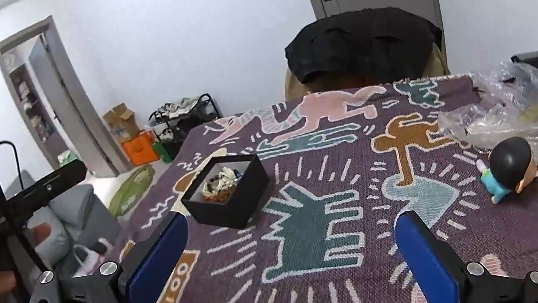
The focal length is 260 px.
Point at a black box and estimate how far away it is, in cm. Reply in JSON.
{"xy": [234, 213], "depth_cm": 36.6}
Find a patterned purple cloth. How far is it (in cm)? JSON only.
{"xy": [306, 301], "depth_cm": 25.4}
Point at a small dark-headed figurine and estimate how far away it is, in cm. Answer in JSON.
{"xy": [510, 171], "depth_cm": 21.3}
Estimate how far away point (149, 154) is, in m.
2.476
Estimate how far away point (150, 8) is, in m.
1.694
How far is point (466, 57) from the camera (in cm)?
125.0
